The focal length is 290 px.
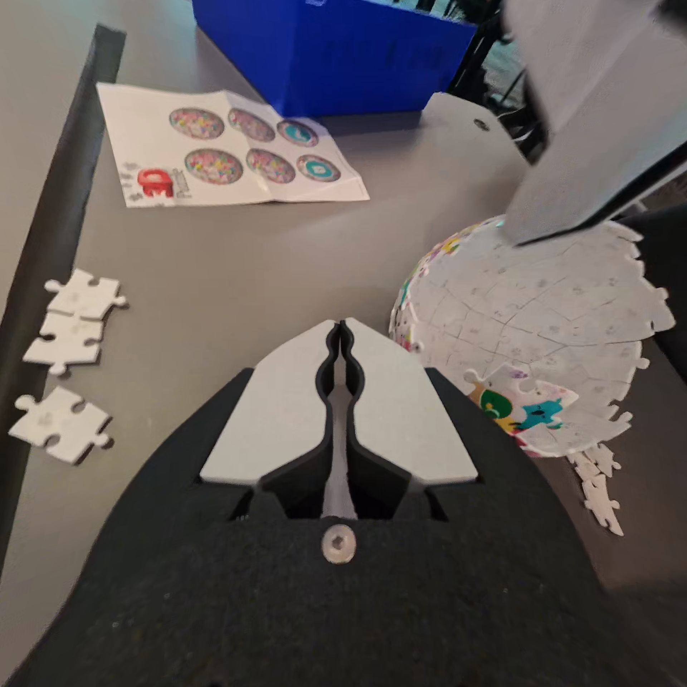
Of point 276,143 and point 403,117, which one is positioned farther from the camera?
point 403,117

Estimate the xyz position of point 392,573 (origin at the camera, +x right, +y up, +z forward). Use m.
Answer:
(0.008, -0.036, 0.046)

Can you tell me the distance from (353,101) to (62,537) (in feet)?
1.509

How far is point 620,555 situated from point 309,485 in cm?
26.6

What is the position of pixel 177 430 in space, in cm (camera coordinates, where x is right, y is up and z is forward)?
(-4.3, -2.2, 7.4)

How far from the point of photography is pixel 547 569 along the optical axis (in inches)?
1.94

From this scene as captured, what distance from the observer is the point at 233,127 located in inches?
10.81

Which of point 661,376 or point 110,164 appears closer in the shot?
point 110,164

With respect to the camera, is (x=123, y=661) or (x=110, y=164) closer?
(x=123, y=661)

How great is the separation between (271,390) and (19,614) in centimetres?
13.4

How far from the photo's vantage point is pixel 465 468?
65 millimetres

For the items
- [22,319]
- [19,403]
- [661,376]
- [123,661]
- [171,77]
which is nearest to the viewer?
[123,661]

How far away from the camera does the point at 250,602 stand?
4.3cm

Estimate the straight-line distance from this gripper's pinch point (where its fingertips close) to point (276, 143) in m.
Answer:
0.252

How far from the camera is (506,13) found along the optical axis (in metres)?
0.075

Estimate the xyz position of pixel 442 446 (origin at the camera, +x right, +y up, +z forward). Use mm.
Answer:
(24, -25, 70)

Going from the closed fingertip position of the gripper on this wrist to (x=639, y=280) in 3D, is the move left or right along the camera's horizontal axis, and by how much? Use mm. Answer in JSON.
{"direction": "right", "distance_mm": 140}

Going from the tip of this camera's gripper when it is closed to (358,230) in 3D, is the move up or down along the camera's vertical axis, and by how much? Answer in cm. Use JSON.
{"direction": "up", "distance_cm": 9.7}

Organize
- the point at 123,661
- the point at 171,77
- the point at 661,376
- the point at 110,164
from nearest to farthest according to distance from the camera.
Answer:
the point at 123,661
the point at 110,164
the point at 171,77
the point at 661,376

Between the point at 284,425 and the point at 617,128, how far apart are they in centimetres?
9.8

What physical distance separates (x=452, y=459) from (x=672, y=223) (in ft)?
1.537

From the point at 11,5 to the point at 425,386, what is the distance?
1.578 feet

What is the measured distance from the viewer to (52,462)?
130 mm

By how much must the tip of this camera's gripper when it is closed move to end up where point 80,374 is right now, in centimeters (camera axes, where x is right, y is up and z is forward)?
(-13.5, -2.5, 0.6)

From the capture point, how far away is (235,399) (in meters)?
0.083

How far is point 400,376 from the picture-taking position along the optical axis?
3.62 inches

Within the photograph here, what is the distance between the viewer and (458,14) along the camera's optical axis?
8.077 ft
